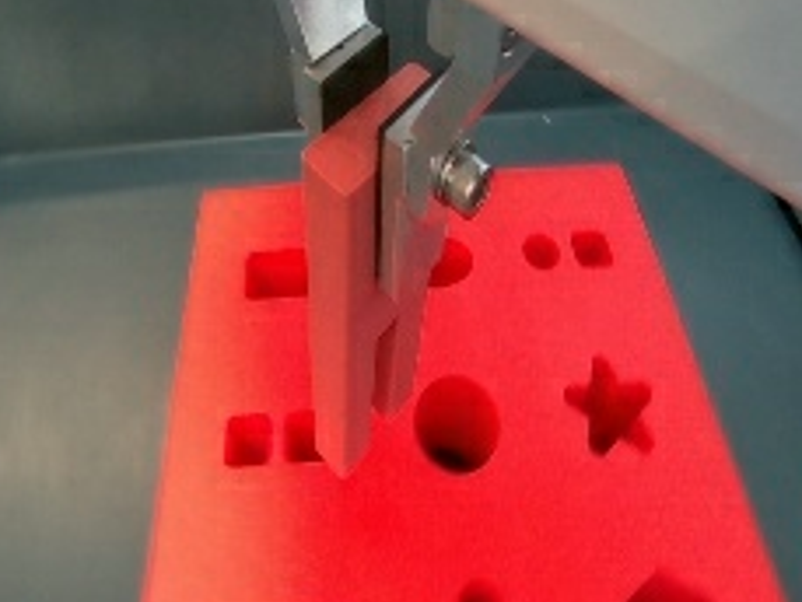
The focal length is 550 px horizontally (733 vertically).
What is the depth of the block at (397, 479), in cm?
21.7
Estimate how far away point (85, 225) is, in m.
0.36
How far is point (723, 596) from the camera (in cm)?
19.2
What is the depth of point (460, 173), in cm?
11.1
